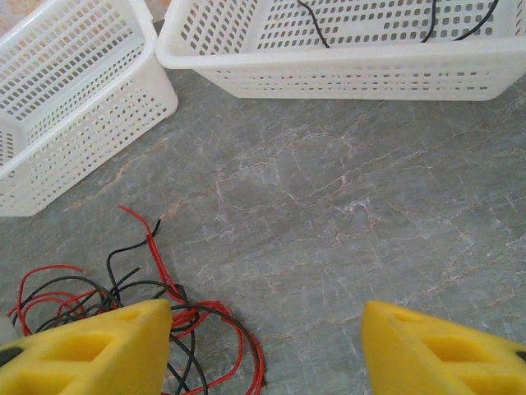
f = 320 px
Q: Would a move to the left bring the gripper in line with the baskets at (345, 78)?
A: No.
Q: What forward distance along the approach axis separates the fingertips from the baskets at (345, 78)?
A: 0.225 m.
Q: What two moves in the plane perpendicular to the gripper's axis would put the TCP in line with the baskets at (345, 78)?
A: 0.068 m to the right, then 0.042 m up.
